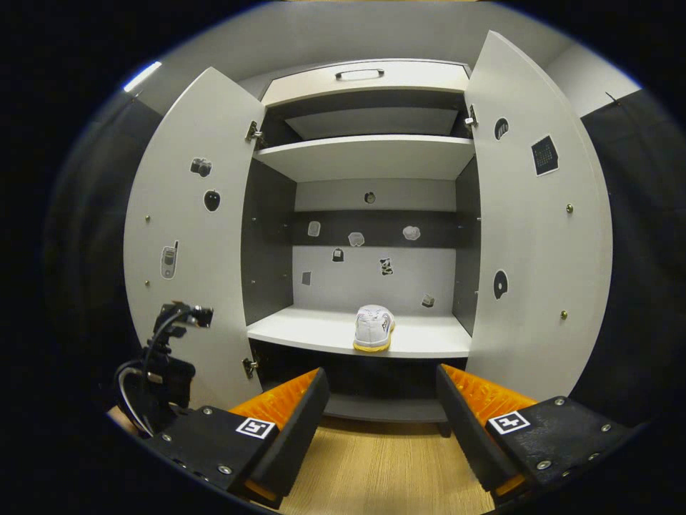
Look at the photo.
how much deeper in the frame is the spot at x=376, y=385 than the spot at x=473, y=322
about 3.8 inches

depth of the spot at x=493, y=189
about 10.5 inches

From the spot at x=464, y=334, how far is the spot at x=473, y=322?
about 1.8 inches

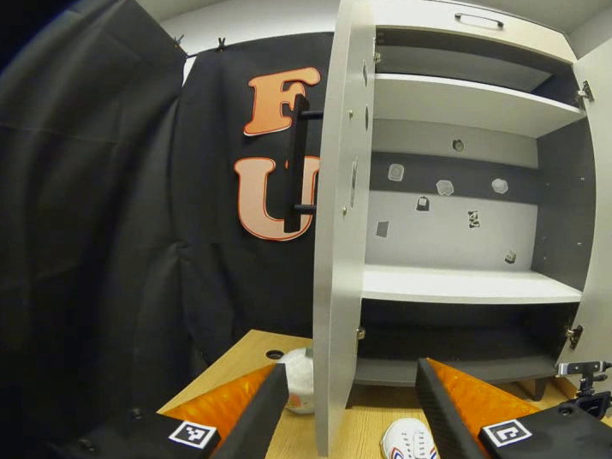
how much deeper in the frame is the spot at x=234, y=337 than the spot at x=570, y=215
about 26.4 inches

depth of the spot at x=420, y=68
about 22.9 inches

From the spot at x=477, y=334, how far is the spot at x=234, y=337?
about 37.2 inches

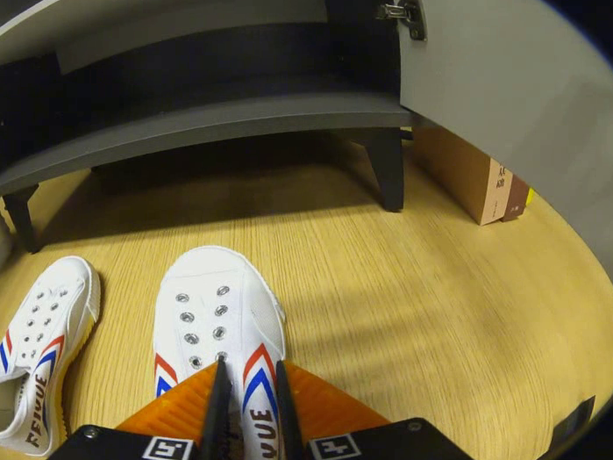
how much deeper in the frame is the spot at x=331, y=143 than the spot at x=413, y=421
about 14.8 inches

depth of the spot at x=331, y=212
about 11.8 inches

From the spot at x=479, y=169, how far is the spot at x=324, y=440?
about 12.0 inches

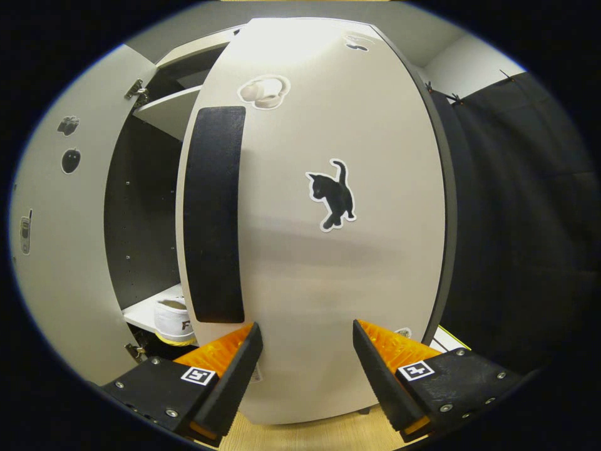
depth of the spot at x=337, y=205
about 5.5 inches

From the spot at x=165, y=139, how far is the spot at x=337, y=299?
about 21.0 inches

